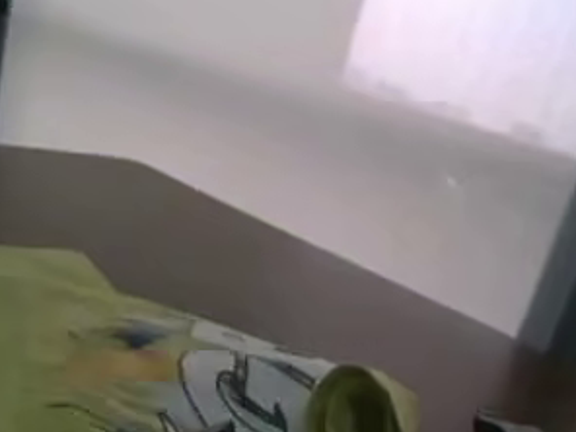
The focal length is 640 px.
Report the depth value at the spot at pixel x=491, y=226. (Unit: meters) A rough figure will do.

0.74

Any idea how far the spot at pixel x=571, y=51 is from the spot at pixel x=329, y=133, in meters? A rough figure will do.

0.31

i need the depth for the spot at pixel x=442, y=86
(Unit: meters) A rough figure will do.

0.78

